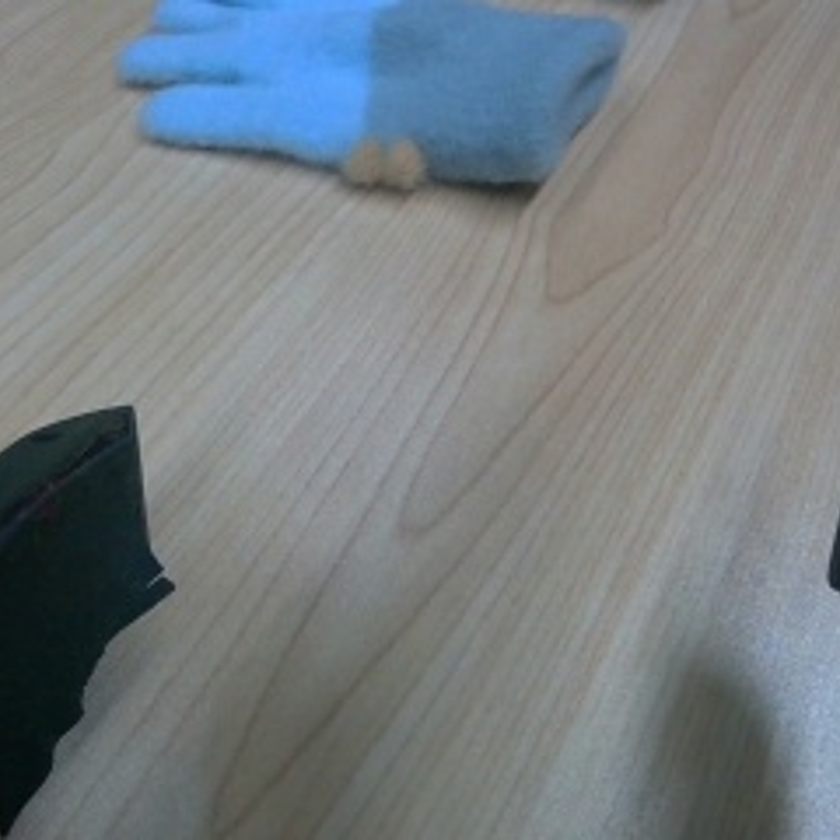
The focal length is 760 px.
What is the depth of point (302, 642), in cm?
11.3
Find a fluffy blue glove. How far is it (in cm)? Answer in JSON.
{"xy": [407, 92], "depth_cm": 17.2}
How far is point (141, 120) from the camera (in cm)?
18.9
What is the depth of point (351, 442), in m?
0.134
